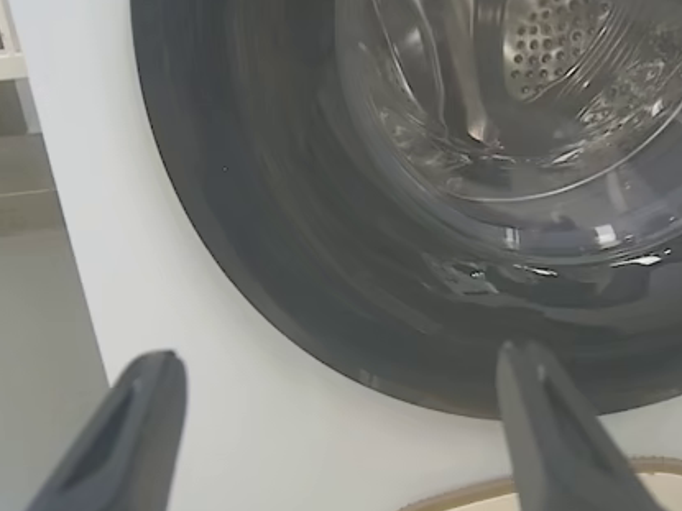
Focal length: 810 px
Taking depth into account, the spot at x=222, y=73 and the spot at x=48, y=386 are 606 mm apart.
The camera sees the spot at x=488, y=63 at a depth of 471 mm.
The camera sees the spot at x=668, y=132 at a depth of 507 mm.
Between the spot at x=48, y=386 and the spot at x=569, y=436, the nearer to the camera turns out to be the spot at x=569, y=436.
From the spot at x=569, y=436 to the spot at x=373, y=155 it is 365 mm.
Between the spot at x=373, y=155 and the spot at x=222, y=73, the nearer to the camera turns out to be the spot at x=222, y=73.
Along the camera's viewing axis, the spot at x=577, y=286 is 486 mm out.
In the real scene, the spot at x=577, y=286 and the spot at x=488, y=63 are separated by 143 mm, point to point.
